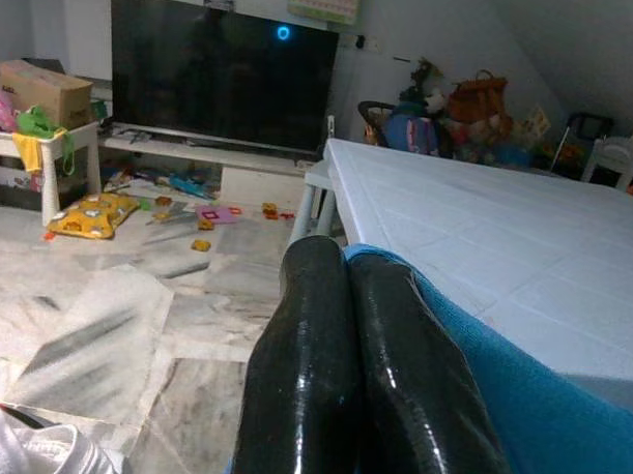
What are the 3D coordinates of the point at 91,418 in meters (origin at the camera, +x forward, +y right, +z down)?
(1.035, -0.546, 0.442)

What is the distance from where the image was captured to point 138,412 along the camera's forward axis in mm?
1072

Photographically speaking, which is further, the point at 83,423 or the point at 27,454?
the point at 83,423

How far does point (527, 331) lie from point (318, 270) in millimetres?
357

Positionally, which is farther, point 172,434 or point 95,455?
point 172,434

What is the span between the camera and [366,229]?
0.535 metres

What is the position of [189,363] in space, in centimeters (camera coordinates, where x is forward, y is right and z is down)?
(125.0, -37.3, 37.2)

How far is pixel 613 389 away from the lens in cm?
33.7

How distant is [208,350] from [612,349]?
3.751 feet

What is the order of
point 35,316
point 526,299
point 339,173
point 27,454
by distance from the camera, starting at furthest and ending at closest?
point 35,316
point 339,173
point 526,299
point 27,454

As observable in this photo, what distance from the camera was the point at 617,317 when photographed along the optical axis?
42.7cm

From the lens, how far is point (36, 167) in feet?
5.551

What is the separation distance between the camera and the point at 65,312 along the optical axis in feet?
4.441

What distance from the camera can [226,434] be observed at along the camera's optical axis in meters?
1.060

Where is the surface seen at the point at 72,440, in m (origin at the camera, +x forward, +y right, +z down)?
(0.305, -0.175, 0.146)

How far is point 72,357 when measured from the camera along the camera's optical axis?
3.909 feet

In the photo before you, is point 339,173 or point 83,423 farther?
point 83,423

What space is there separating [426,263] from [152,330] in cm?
112.1

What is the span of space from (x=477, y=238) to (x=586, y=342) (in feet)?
0.700

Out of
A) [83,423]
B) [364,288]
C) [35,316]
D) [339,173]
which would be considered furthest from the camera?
[35,316]

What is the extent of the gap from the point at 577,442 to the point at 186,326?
1.409 m

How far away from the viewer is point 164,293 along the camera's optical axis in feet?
5.043

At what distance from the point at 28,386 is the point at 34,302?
376mm
